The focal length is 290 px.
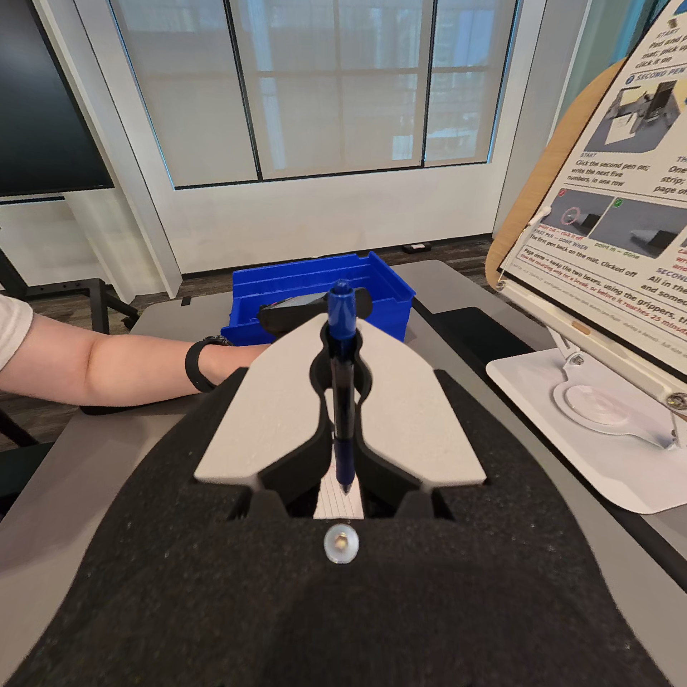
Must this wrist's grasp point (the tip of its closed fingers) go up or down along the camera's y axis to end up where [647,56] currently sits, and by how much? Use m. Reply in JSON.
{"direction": "up", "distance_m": 0.241}

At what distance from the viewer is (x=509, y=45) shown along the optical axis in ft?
8.048

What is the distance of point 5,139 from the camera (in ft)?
3.578

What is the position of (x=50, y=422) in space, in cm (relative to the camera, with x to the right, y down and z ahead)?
(-140.5, 37.7, 138.4)

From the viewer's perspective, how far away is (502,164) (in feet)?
9.623

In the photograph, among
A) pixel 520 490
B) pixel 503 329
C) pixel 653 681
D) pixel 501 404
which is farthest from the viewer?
pixel 503 329

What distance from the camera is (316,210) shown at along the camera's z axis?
8.949 ft

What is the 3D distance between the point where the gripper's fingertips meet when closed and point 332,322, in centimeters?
3.5

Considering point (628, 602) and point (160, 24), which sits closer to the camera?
point (628, 602)

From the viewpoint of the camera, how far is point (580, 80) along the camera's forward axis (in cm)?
241.7

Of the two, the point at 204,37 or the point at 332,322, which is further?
the point at 204,37

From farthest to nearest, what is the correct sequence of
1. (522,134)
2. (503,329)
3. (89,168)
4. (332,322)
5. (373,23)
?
(522,134) → (373,23) → (89,168) → (503,329) → (332,322)

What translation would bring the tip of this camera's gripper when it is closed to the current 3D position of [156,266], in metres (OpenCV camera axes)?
(-1.487, -0.602, 2.155)

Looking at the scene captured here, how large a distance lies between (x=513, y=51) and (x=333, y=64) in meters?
1.561

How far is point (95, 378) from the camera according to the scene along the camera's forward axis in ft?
1.200

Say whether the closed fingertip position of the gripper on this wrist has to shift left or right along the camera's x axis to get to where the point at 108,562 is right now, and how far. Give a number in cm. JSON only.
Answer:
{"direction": "left", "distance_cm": 3.9}

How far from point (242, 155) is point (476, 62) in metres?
2.157

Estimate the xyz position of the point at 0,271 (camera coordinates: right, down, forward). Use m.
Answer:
(-1.611, -0.338, 1.352)

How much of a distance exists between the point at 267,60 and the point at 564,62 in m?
2.307

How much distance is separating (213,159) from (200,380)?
2725mm

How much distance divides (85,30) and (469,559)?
3113mm

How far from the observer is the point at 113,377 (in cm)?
36.5

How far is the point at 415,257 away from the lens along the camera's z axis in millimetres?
2973

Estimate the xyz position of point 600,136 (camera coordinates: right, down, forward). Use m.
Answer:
(0.249, -0.201, 0.279)

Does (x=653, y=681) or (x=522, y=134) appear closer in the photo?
(x=653, y=681)

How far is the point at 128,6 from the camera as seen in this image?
1852 millimetres

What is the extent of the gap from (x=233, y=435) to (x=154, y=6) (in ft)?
10.188
